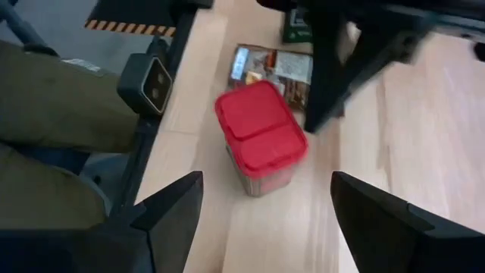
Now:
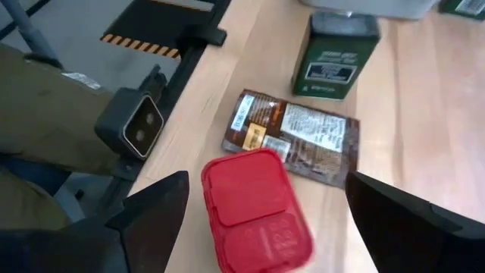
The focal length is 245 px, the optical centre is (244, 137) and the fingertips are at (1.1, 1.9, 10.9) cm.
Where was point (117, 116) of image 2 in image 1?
[134, 77]
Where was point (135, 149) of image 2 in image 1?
[153, 104]
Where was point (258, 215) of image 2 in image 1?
[263, 128]
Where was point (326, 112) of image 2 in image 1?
[313, 55]
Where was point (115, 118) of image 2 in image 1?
[132, 79]
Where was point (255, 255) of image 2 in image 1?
[263, 155]
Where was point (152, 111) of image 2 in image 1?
[161, 71]
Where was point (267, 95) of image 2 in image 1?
[259, 46]
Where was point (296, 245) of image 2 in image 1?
[294, 143]
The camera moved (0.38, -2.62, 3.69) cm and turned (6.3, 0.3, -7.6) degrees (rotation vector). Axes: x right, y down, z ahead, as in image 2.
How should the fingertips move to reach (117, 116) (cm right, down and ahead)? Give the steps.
Same point in image 1: (134, 77)
Lens distortion: small
With the camera's turn undone = (134, 77) rotated by (-6.3, -0.3, 7.6) degrees = (142, 91)
Parallax in x = 142 - 117 = 25 px
Pixels from centre = 142 - 244 = -102 px
Depth = (focal length * move right - pixels from centre * move ahead) / parallax = (245 * 0.38 - (-102) * 3.69) / 25 = (93.1 - (-376.38)) / 25 = 469.48 / 25 = 18.8 cm
Right of the camera = (x - centre x) * depth / focal length = (117 - 244) * 18.8 / 245 = -9.7 cm
Down from the camera = (y - centre y) * depth / focal length = (116 - 137) * 18.8 / 245 = -1.6 cm
Offset = (right, down, depth) - fingertips = (-9.7, -1.6, 18.8) - (1.1, 1.9, 10.9) = (-10.8, -3.5, 7.9) cm
Between the fingers? no
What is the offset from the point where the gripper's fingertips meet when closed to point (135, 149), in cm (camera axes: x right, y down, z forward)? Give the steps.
Same point in image 1: (153, 104)
Lens distortion: small
With the camera's turn undone = (153, 104) rotated by (-6.3, -0.3, 7.6) degrees = (156, 119)
Parallax in y = 119 - 149 = -30 px
Pixels from centre = 119 - 137 = -18 px
Depth = (focal length * move down - pixels from centre * move ahead) / parallax = (245 * (-2.62) - (-18) * 3.69) / (-30) = (-641.9 - (-66.42)) / (-30) = -575.48 / (-30) = 19.2 cm
Right of the camera = (x - centre x) * depth / focal length = (135 - 244) * 19.2 / 245 = -8.5 cm
Down from the camera = (y - centre y) * depth / focal length = (149 - 137) * 19.2 / 245 = 0.9 cm
Offset = (right, down, depth) - fingertips = (-8.5, 0.9, 19.2) - (1.1, 1.9, 10.9) = (-9.6, -1.0, 8.3) cm
Between the fingers? no
